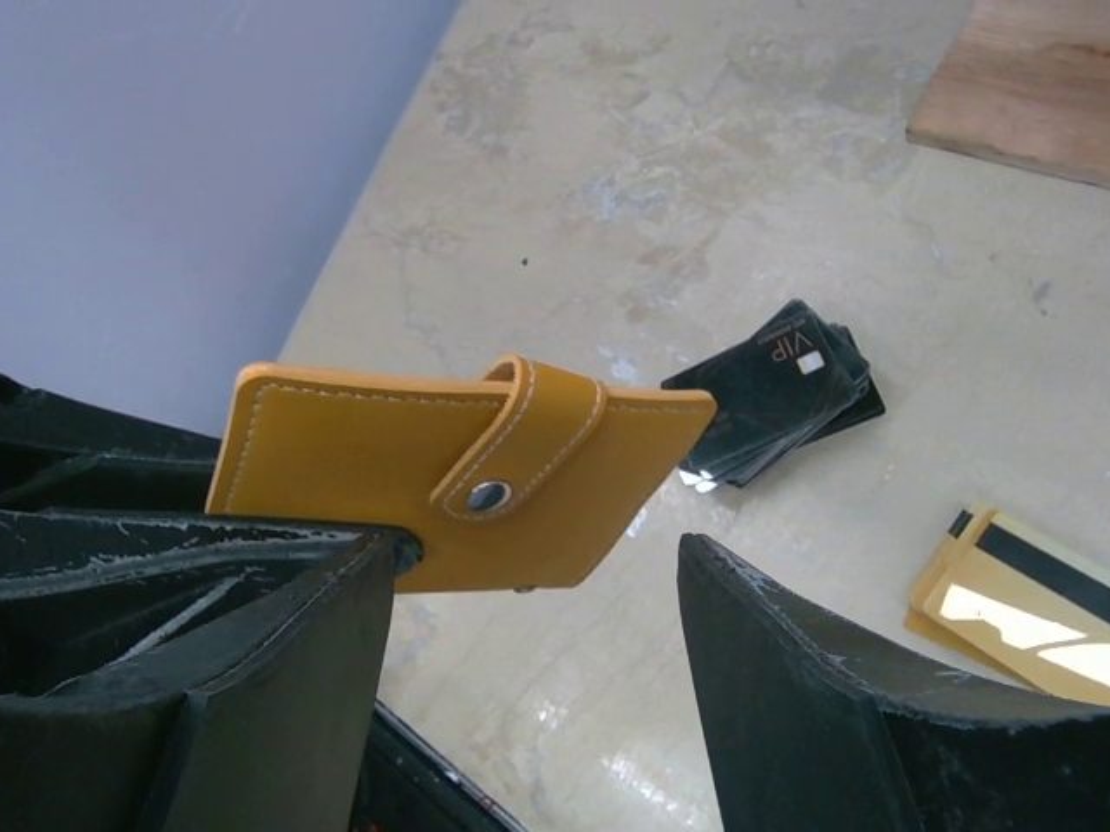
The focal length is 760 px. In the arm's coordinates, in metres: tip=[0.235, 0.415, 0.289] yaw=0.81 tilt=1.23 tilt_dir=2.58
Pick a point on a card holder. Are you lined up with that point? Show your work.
Card holder: at (451, 470)
Where the gripper would land if it went straight down: (808, 647)
Error right in the picture ≈ -0.014 m
Error up in the picture ≈ 0.017 m
Picture right, in the arm's axes = (cos(yaw), sin(yaw)) = (cos(0.81), sin(0.81)) = (0.689, 0.724)
Picture up, in the arm's axes = (-sin(yaw), cos(yaw)) = (-0.724, 0.689)
Move = error right × picture right + error up × picture up = -0.014 × (0.689, 0.724) + 0.017 × (-0.724, 0.689) = (-0.022, 0.002) m
Goal = tip + move = (0.235, 0.415) + (-0.022, 0.002) = (0.213, 0.417) m
Length of the move = √((-0.022)² + 0.002²) = 0.022 m
Lined up (within 0.02 m)? 0.022 ≥ 0.02, so no
